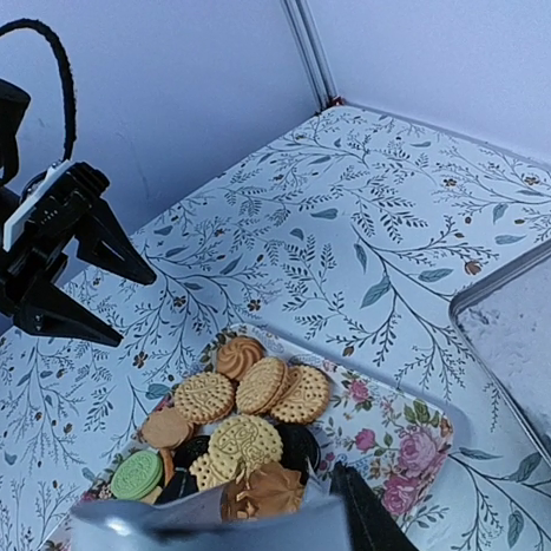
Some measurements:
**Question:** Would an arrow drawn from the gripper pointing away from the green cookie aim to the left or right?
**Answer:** right

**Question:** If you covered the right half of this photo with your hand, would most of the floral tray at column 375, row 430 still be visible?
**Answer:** no

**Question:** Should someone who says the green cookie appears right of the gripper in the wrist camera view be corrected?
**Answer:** yes

